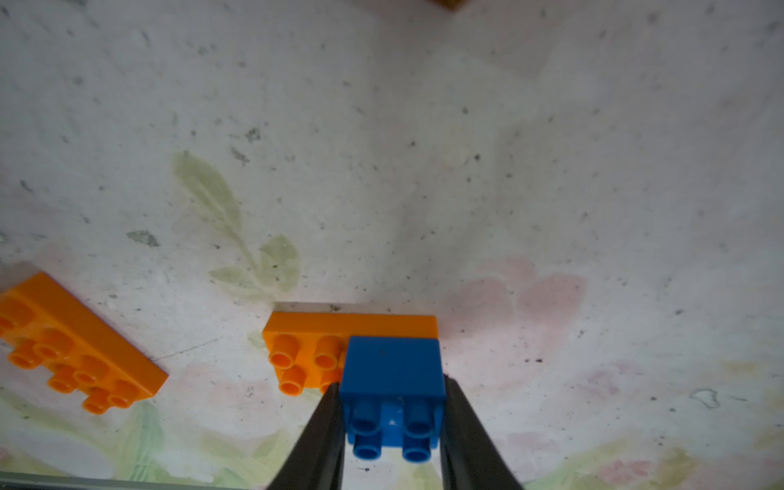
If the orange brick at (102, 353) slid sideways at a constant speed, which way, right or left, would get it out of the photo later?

right

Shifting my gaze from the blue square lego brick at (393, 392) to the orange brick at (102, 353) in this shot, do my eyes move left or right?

left

